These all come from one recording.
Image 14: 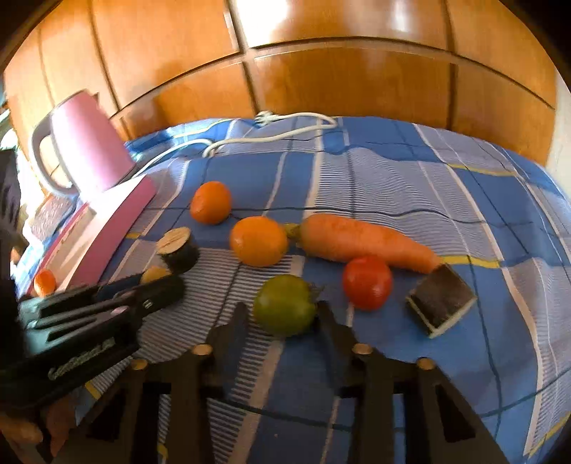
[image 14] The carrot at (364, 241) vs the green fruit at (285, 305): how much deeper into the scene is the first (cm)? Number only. 2.1
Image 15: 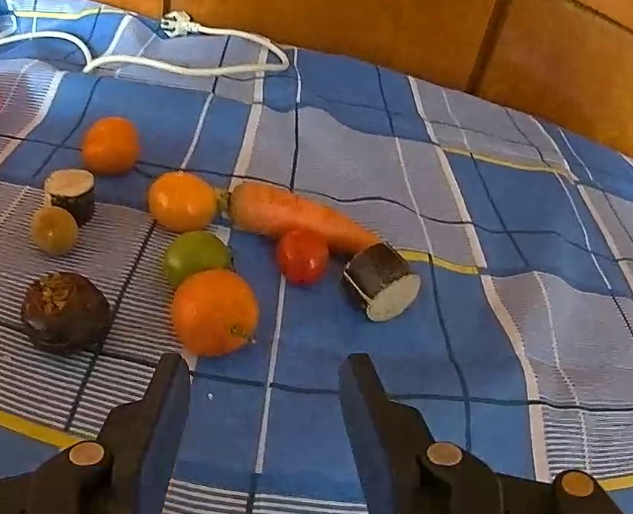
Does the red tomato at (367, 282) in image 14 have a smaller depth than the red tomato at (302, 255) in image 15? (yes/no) Yes
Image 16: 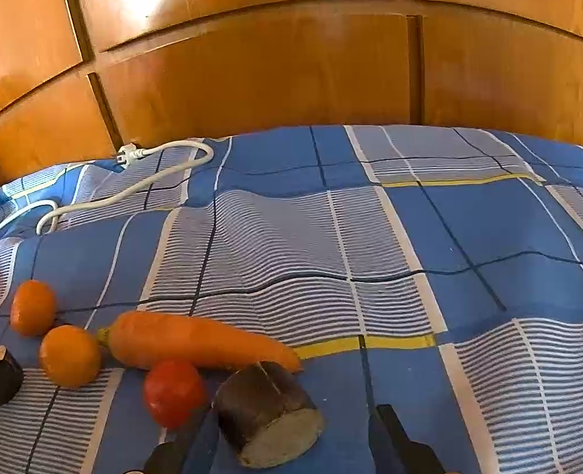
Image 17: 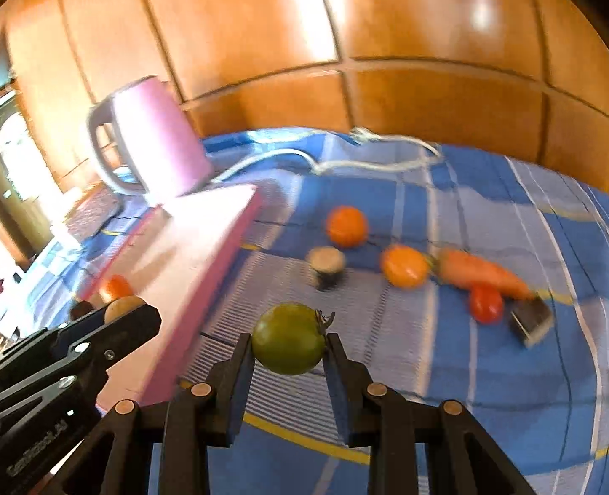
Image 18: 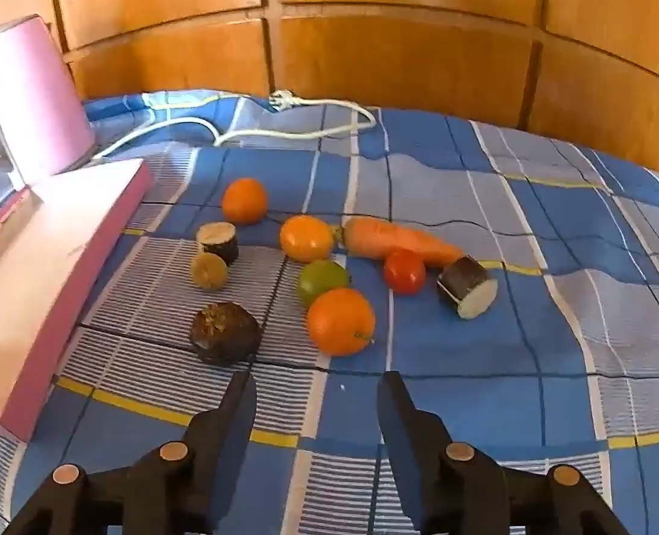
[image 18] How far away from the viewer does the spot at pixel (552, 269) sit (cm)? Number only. 26.9
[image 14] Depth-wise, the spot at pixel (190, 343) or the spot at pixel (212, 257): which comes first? spot at pixel (190, 343)
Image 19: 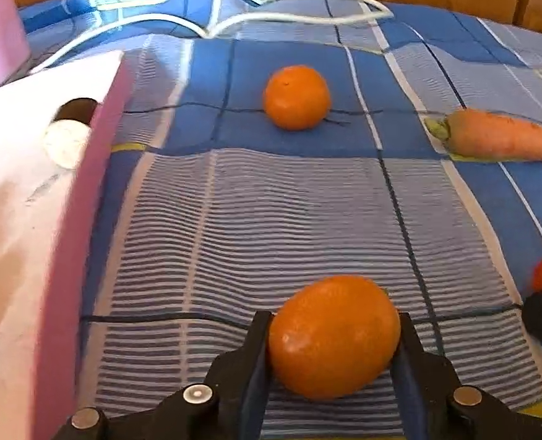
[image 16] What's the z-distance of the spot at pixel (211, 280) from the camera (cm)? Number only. 21.2
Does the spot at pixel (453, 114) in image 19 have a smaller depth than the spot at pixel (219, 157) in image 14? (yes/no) Yes
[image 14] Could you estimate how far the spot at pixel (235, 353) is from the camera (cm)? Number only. 8.4
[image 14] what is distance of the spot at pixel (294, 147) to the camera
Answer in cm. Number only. 27.2
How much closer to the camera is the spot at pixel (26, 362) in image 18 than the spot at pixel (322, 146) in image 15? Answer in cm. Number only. 20.0
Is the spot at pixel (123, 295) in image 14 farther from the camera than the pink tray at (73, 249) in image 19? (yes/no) No
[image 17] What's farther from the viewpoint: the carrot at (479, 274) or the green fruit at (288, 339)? carrot
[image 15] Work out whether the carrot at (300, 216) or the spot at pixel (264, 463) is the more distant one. carrot at (300, 216)
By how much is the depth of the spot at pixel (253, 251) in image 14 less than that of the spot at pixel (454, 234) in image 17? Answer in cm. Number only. 10.2
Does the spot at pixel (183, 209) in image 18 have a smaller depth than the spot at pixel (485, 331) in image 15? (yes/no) No
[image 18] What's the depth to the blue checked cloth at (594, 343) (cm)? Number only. 20.9
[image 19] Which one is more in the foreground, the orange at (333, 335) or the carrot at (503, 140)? orange
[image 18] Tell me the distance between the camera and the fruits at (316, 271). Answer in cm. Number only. 23.3
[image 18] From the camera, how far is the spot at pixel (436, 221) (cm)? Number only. 31.6
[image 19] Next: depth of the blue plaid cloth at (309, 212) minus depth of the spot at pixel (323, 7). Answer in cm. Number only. -18.4
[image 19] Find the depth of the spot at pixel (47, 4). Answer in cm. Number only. 37.8
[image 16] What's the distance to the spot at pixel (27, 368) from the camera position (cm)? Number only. 17.0
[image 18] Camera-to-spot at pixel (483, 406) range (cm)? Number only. 18.2
